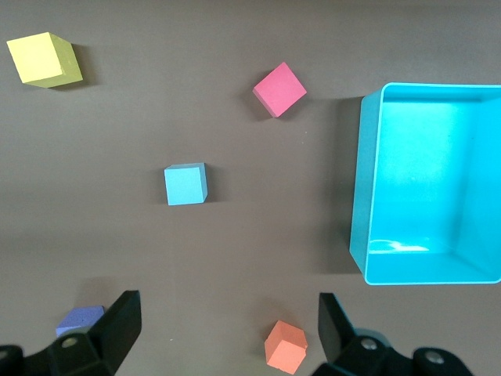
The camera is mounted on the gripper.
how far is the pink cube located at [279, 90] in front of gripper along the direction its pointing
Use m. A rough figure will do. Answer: 0.33 m
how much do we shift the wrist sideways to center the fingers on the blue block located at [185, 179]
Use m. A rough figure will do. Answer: 0.09 m left
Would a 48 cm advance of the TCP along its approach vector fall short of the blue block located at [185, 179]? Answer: no
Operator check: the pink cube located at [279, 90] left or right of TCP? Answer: right
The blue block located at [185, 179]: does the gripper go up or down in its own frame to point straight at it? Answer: up
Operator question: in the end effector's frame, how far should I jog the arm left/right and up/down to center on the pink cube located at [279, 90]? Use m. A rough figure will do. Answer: 0.06 m right and 0.18 m up
